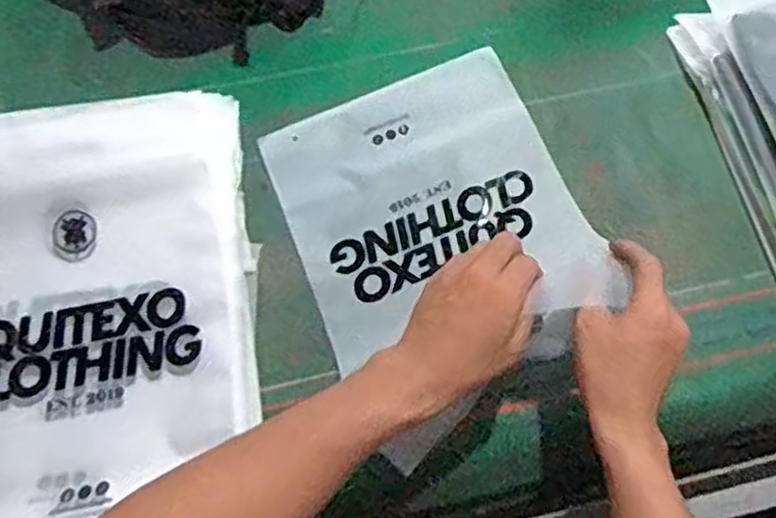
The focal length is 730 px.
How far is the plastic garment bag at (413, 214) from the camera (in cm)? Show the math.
Opposite edges: (436, 65), (553, 357)
True span ≈ 27.2 cm
Span in the image = √((553 - 436)² + (357 - 65)²) = 315 px
Distance from the camera = focal length × true span / span in the image = 730 × 27.2 / 315 = 63.0 cm
